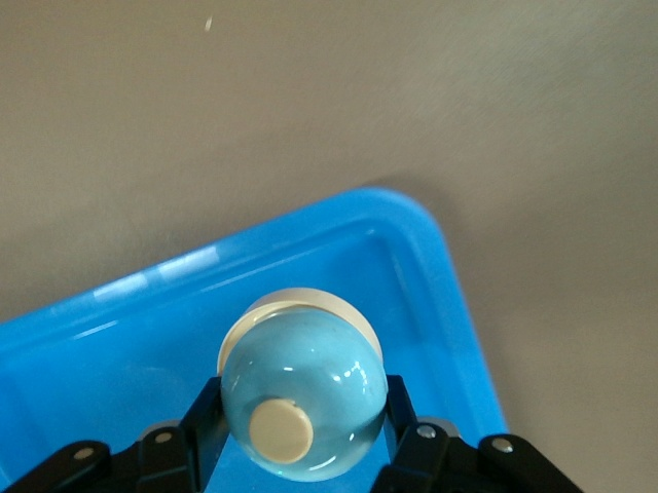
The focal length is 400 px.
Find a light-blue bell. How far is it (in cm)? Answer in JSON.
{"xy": [304, 395], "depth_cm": 11.9}
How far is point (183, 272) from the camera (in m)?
0.185
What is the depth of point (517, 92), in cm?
19.1
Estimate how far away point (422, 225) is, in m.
0.178
